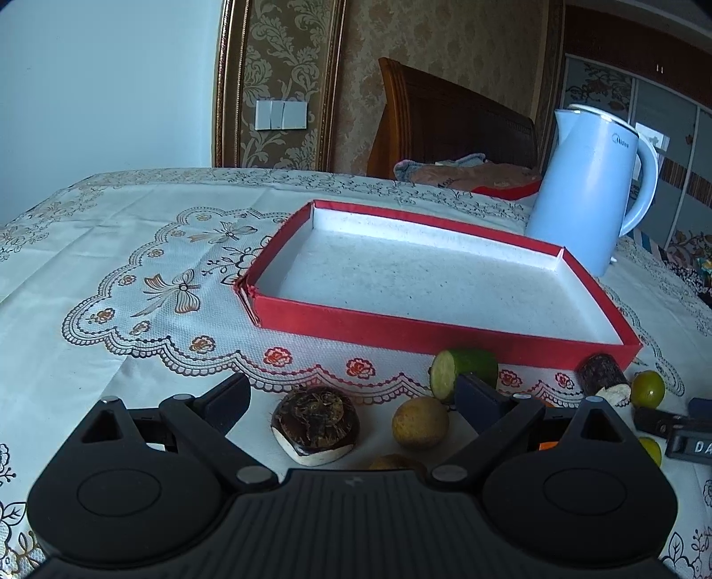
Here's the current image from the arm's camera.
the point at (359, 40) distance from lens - 36.8 inches.
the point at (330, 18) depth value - 30.6 inches.
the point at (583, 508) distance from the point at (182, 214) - 17.9 inches.
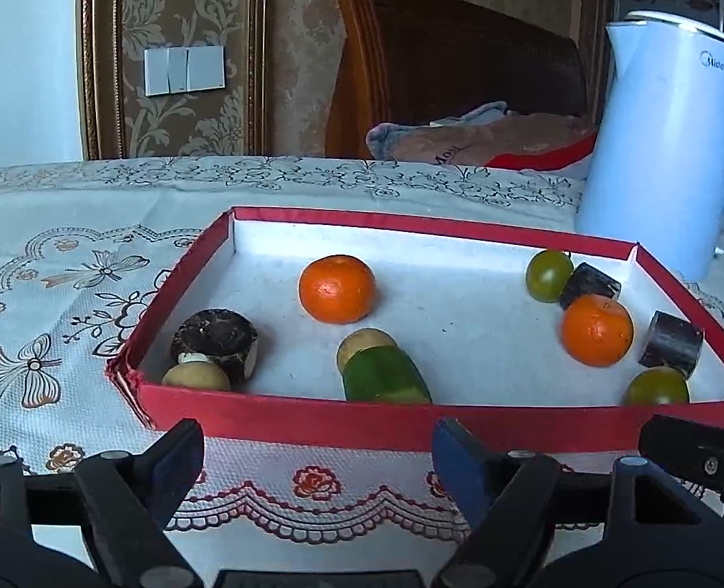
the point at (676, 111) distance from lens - 14.2 inches.
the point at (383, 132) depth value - 46.0 inches.
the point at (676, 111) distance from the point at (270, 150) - 37.7 inches.
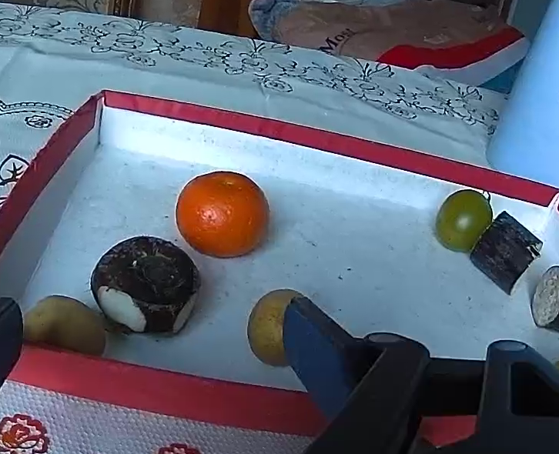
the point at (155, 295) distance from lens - 8.1 inches.
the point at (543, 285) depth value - 11.5 inches.
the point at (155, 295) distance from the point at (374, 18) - 46.7 inches.
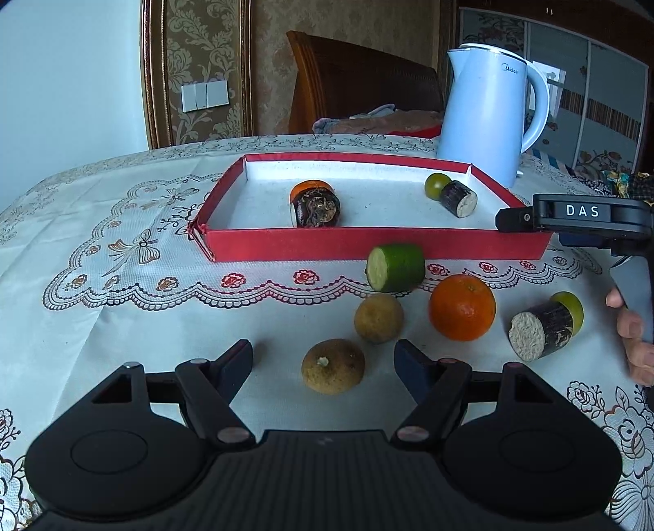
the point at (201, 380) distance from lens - 3.2 inches.
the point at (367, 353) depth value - 6.6 inches.
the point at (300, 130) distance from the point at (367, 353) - 47.7 inches.
